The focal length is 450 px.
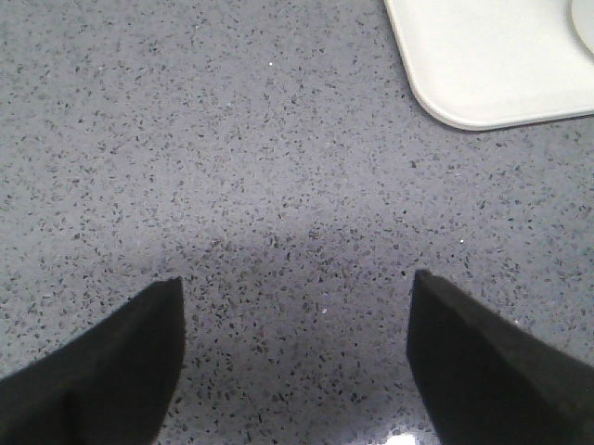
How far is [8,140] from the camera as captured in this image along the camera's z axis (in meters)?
0.239

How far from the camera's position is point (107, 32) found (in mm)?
267

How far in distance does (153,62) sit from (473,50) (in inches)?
7.38

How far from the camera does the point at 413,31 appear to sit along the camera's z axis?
27.5cm

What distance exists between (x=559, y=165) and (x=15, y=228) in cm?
28.2

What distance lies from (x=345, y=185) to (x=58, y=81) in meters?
0.168

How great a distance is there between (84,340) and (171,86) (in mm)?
198

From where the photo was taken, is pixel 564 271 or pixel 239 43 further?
pixel 239 43

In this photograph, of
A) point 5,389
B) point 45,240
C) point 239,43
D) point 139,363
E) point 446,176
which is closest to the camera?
point 5,389

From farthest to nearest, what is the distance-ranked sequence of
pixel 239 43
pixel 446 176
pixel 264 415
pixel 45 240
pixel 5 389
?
pixel 239 43
pixel 446 176
pixel 45 240
pixel 264 415
pixel 5 389

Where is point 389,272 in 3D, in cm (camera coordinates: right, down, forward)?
(4.5, 3.4, 22.3)

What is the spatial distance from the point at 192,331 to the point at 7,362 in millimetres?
81

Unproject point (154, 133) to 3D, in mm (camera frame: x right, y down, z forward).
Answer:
(-77, -36, 244)

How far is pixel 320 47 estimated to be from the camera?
10.63 inches

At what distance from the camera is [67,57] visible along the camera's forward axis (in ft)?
0.850

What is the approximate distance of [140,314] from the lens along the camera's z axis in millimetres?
92

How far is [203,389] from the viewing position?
201 mm

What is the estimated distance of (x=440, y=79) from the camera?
0.264m

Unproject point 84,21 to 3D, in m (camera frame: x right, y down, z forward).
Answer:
(-0.125, -0.106, 0.269)

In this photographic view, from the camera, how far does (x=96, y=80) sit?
0.255 metres

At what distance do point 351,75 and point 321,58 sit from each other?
0.067 ft

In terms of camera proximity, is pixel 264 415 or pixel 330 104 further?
pixel 330 104

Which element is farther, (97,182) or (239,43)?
(239,43)
